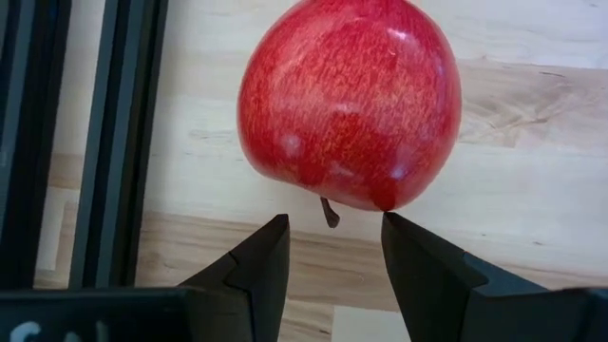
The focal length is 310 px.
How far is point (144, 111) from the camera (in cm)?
16.1
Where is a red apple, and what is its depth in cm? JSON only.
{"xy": [349, 100], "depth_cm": 8.4}
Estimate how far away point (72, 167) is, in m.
0.166
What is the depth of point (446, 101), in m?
0.091
